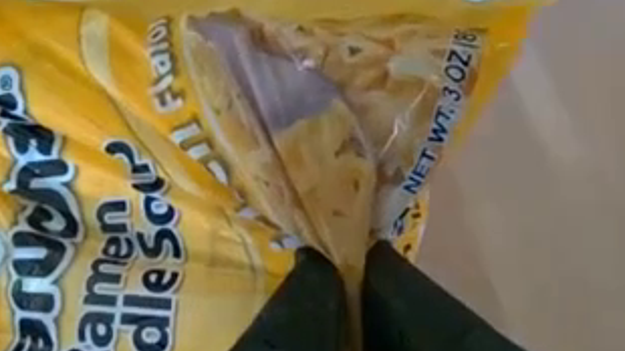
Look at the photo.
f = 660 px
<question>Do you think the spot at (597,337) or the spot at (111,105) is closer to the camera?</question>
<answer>Of the spot at (597,337) and the spot at (111,105), nearest the camera position is the spot at (111,105).</answer>
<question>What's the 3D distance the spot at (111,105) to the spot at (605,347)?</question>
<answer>The direct distance between the spot at (111,105) and the spot at (605,347) works out to 16cm.</answer>
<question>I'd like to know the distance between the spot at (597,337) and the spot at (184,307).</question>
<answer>The distance separating the spot at (597,337) and the spot at (184,307) is roughly 14cm.</answer>
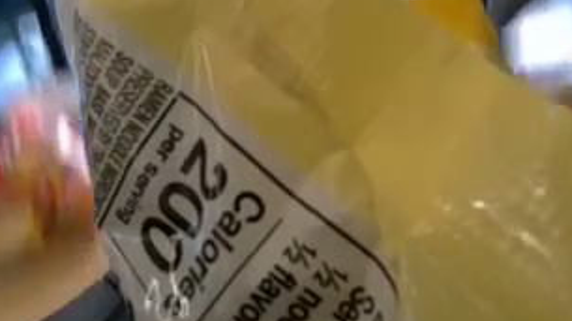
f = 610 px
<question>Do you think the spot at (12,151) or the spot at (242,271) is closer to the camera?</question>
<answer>Of the spot at (12,151) and the spot at (242,271), nearest the camera position is the spot at (242,271).</answer>
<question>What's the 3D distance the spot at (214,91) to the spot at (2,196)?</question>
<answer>The direct distance between the spot at (214,91) and the spot at (2,196) works out to 48cm.</answer>
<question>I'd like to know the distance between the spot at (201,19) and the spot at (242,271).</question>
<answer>The distance separating the spot at (201,19) and the spot at (242,271) is roughly 3cm.</answer>
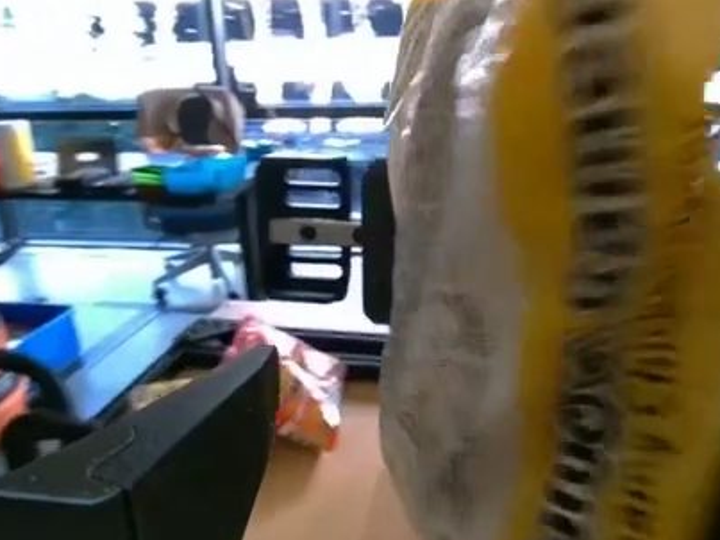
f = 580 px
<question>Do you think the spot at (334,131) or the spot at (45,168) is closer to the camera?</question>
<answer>Of the spot at (334,131) and the spot at (45,168), nearest the camera position is the spot at (45,168).</answer>
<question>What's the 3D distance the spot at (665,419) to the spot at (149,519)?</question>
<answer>The direct distance between the spot at (665,419) and the spot at (149,519) works out to 6cm.</answer>
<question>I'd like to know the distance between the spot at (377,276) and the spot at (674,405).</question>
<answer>The distance separating the spot at (377,276) and the spot at (674,405) is roughly 17cm.</answer>
